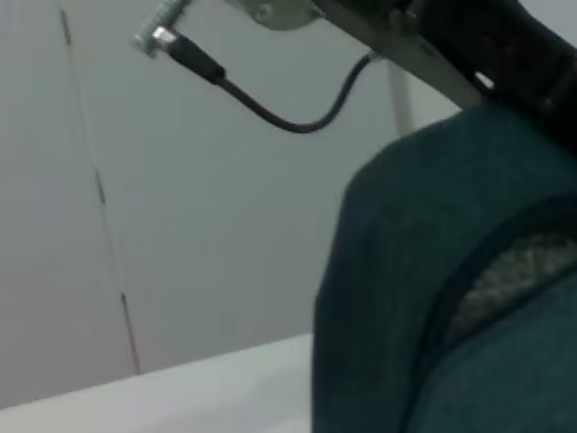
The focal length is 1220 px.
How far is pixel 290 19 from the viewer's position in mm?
420

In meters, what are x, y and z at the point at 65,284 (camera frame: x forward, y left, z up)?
(1.503, 0.269, -0.082)

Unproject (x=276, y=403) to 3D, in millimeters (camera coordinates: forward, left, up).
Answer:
(728, 7, -110)

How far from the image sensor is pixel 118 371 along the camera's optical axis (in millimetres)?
1530

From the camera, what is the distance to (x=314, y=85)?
1.525 metres

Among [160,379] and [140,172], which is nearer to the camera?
[160,379]

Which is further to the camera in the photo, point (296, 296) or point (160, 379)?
point (296, 296)

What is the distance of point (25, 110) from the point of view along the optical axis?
1.460 meters

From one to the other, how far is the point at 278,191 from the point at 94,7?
0.319 m

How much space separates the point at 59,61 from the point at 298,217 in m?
0.352

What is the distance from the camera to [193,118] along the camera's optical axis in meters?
1.504

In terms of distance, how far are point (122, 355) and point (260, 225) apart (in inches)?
9.15

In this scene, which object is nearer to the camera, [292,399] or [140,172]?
[292,399]

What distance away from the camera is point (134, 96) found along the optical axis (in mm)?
1485

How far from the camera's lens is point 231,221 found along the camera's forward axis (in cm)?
153.7

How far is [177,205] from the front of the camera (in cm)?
151.9

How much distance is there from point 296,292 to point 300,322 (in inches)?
1.59

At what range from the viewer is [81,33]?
1.457 m

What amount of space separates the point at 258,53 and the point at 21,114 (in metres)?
0.292

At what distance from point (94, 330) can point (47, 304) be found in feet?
0.214

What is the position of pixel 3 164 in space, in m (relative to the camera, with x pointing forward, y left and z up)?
(1.466, 0.337, 0.062)
